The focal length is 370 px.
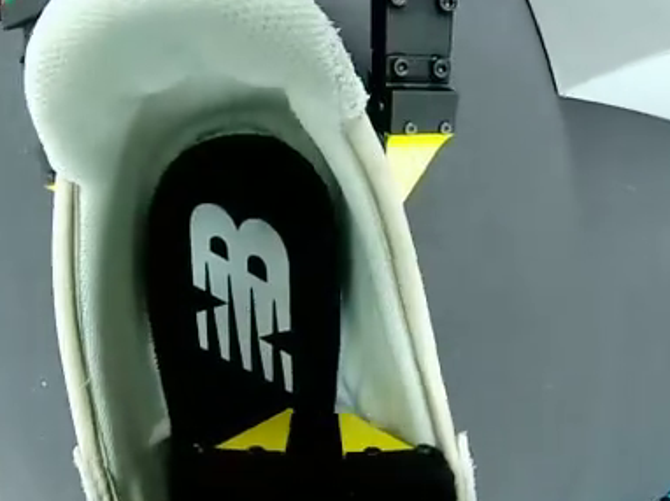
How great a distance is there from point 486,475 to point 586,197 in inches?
6.30

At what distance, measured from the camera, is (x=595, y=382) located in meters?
0.17

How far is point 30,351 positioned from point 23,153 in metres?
0.10

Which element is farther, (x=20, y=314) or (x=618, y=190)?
(x=618, y=190)

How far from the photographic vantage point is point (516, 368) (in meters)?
0.16

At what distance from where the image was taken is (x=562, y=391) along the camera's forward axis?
0.551 ft

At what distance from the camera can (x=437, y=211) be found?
0.15 m

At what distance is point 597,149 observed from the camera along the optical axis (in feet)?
0.53

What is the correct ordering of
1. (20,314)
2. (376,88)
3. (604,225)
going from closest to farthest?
(376,88)
(20,314)
(604,225)

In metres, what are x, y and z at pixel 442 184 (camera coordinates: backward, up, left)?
(-0.153, 0.028, -0.046)

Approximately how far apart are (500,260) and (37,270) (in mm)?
216

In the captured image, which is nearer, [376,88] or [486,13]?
[376,88]

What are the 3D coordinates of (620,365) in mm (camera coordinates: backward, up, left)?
(-174, -67, -180)

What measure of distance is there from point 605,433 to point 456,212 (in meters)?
0.19

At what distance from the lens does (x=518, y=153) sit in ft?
0.51

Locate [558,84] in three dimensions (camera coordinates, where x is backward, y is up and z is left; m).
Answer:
(-0.155, 0.089, -0.117)

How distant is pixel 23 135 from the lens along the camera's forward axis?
12.9cm

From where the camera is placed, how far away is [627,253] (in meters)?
0.17

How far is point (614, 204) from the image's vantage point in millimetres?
166

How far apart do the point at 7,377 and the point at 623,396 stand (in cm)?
37.4

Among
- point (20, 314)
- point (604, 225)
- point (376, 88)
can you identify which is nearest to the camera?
point (376, 88)

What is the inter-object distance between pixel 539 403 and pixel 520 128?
142 mm
